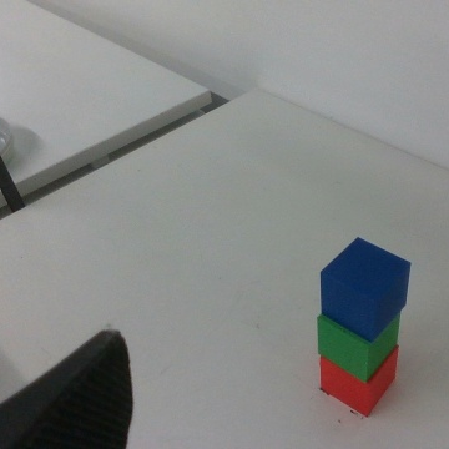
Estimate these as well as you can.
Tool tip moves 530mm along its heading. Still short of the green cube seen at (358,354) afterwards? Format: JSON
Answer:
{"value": false}
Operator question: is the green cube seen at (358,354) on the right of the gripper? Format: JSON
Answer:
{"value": true}
